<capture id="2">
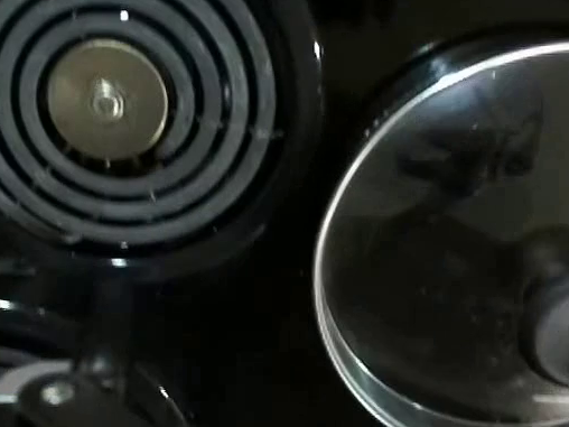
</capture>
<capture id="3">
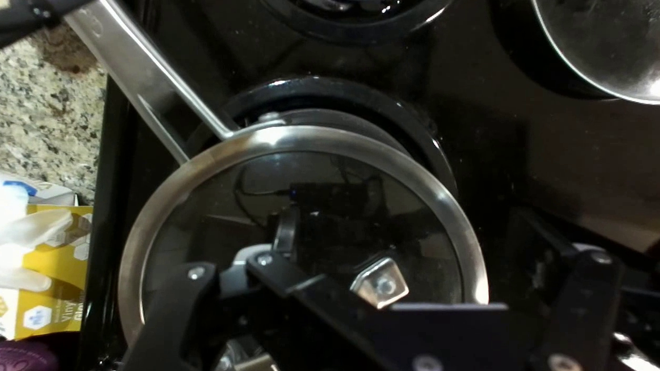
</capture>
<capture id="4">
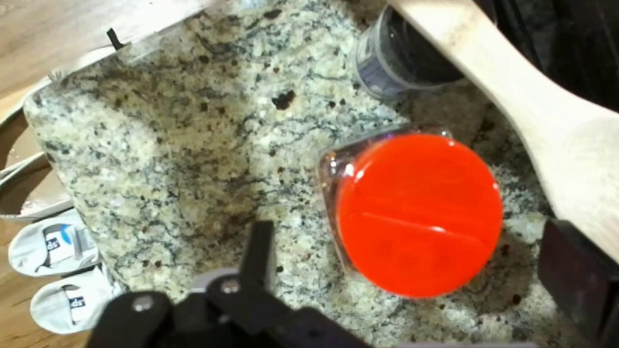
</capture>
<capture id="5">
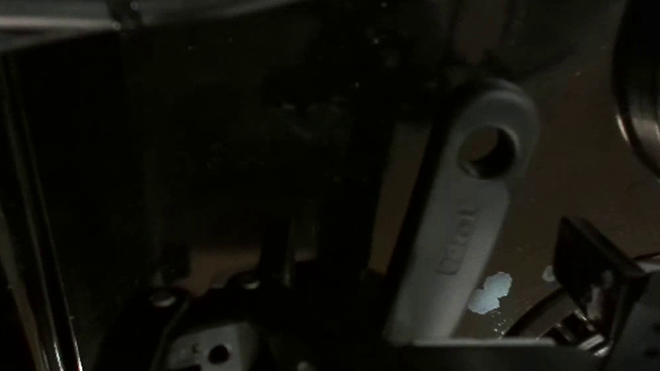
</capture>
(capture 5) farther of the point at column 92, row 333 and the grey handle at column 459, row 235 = point at column 92, row 333
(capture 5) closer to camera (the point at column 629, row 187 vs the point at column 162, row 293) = point at column 162, row 293
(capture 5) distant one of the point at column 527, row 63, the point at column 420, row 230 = point at column 527, row 63
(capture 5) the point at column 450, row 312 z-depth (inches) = 6.7
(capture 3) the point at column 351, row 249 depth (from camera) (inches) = 7.1
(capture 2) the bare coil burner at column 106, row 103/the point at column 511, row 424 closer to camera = bare coil burner at column 106, row 103
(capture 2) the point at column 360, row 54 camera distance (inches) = 14.3
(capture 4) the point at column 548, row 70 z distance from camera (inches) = 10.9
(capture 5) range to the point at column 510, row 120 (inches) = 5.5
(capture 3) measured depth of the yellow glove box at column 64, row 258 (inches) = 12.8
